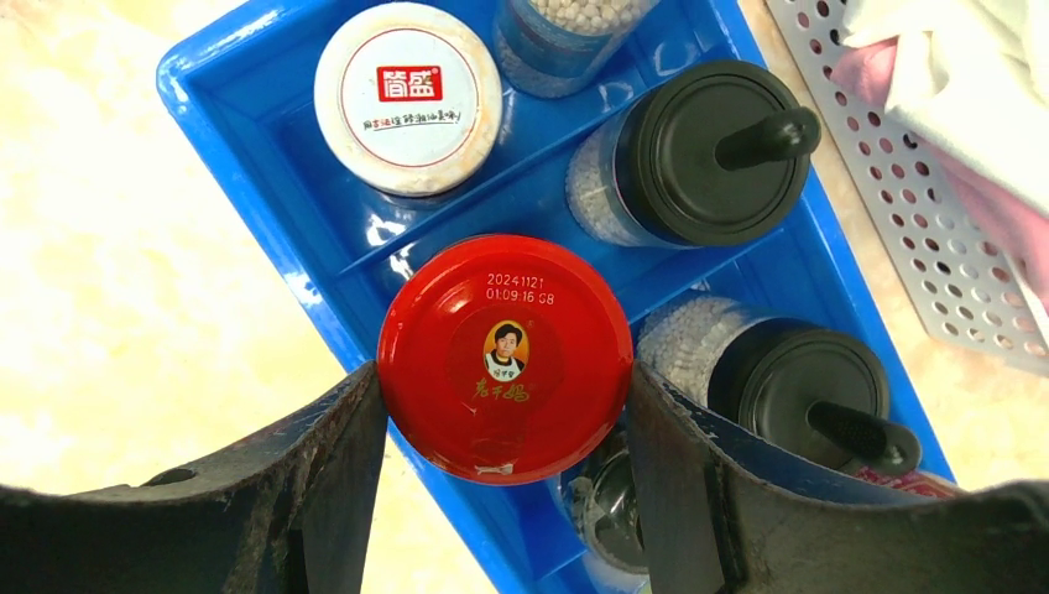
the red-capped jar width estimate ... 6.4 cm
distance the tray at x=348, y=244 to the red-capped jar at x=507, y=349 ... 16.3 cm
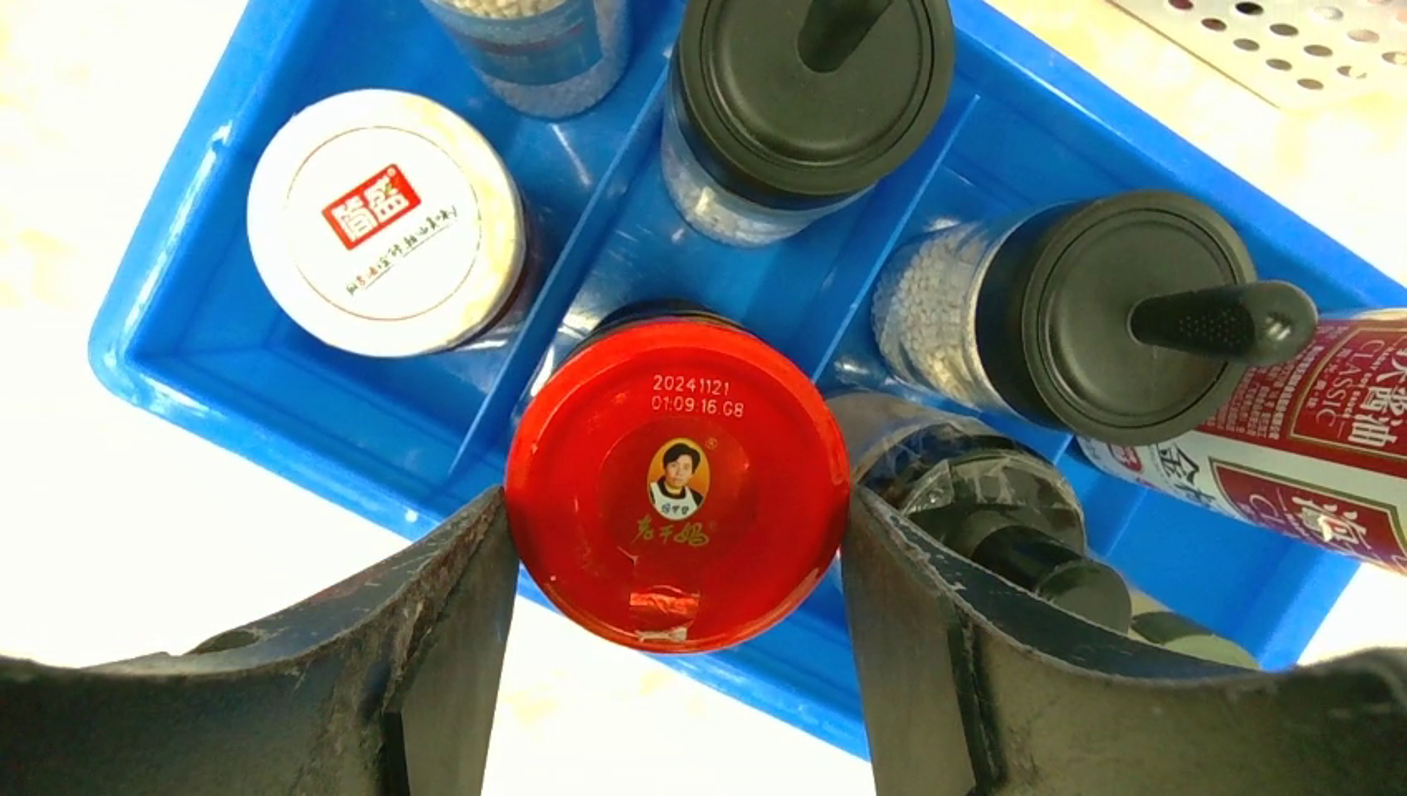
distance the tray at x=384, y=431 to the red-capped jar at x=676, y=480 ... 13.1 cm
